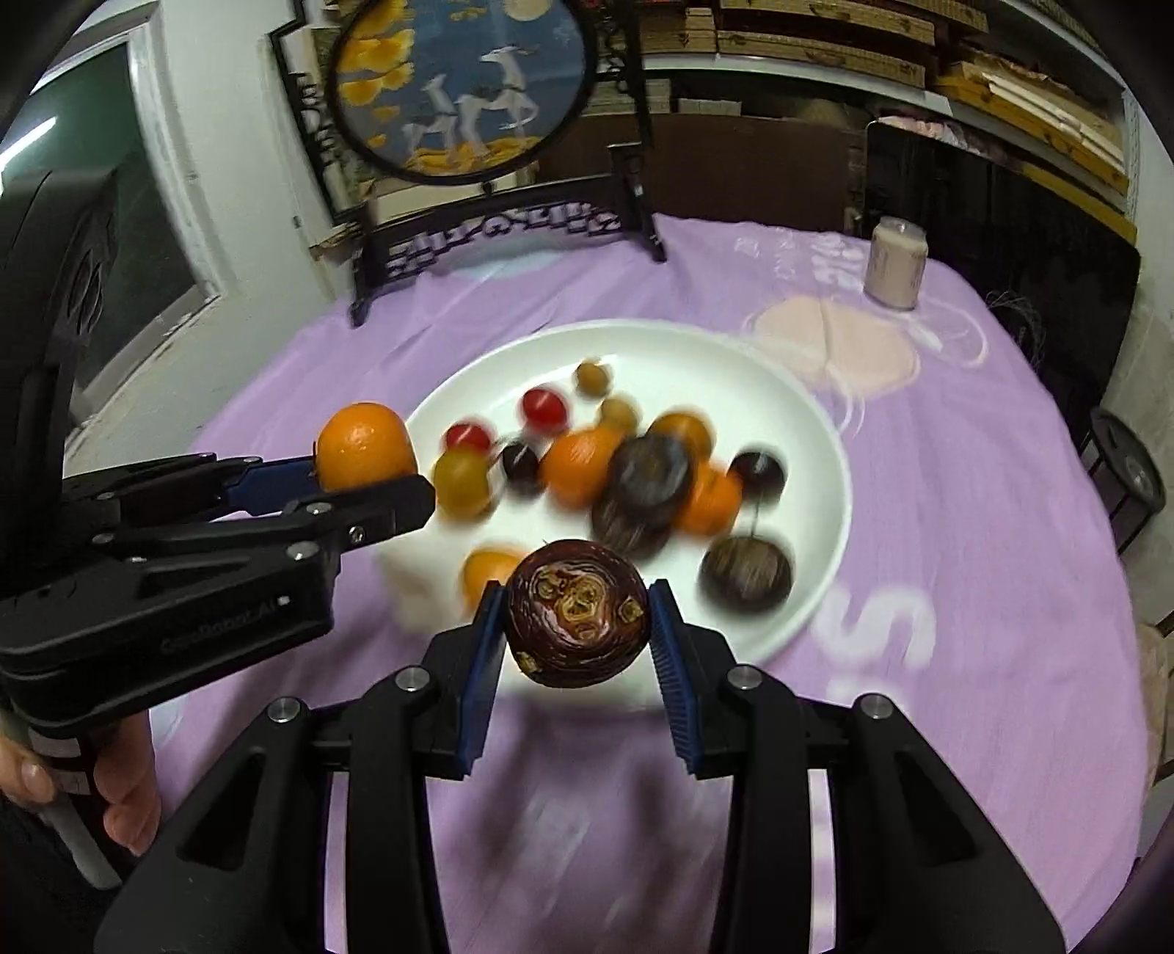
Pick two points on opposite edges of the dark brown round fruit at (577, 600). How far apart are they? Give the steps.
Physical size: about 3.8 cm
Endpoints: (577, 540), (577, 687)
Apparent size = 687 - 540 = 147 px
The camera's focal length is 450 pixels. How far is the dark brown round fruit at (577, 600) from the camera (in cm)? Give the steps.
Depth = focal length * physical size / apparent size = 450 * 3.8 / 147 = 11.6 cm
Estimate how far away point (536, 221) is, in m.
0.50
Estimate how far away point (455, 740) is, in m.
0.07
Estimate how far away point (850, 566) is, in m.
0.20
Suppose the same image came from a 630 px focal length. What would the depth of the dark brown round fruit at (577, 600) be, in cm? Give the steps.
Depth = focal length * physical size / apparent size = 630 * 3.8 / 147 = 16.3 cm
